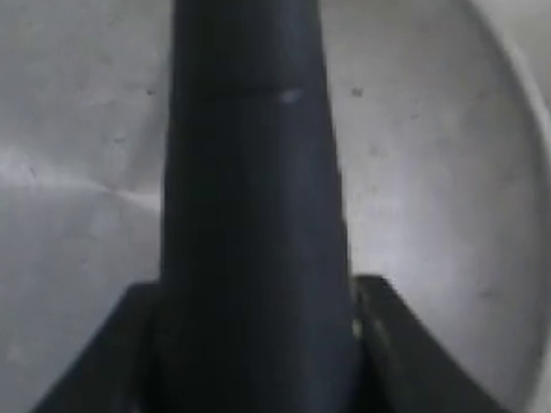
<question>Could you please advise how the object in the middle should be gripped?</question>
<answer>Gently but firmly, by its sides.</answer>
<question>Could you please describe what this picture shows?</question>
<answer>A blurry close-up shows a long, dark object between two dark gripper fingers, above a grey, metallic-looking surface with a curved edge.</answer>
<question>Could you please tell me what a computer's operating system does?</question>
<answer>It manages the computer's hardware and lets other programs run.</answer>
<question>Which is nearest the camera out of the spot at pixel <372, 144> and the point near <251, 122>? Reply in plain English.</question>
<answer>Between the spot at pixel <372, 144> and the point near <251, 122>, the one closer to the camera is the point near <251, 122>.</answer>
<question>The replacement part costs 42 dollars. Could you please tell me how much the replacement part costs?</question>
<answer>42 dollars.</answer>
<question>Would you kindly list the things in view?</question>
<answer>A long dark object, two dark gripper fingers and a grey, round-edged surface.</answer>
